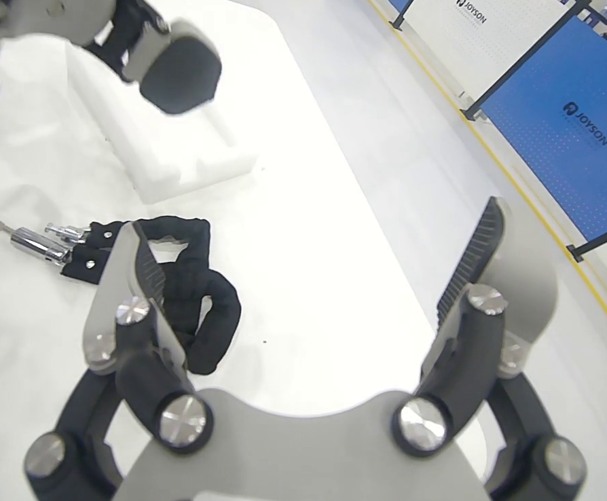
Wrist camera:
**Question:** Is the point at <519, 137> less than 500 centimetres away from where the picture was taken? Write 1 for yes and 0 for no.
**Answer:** 1

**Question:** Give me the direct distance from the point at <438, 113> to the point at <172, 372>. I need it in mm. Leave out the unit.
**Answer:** 3191

